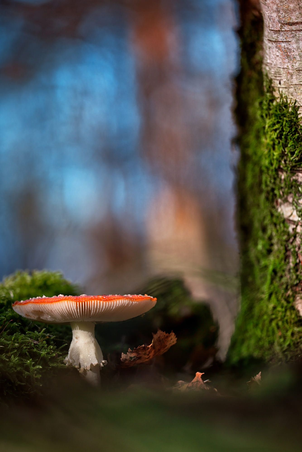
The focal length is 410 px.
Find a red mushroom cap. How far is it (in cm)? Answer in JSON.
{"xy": [83, 308], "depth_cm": 31.9}
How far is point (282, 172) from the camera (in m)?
0.412
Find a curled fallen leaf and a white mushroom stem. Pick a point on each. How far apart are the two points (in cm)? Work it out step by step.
Curled fallen leaf: at (149, 349), depth ~ 36.7 cm
White mushroom stem: at (85, 351), depth ~ 34.2 cm
Offset across the image ~ 5.4 cm
Depth offset = 36.7 - 34.2 = 2.5 cm
Straight-line distance = sqrt(offset across the image**2 + depth offset**2) = sqrt(5.4**2 + 2.5**2) = 6.0 cm
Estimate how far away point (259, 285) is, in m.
0.438
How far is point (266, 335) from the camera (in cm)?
41.5
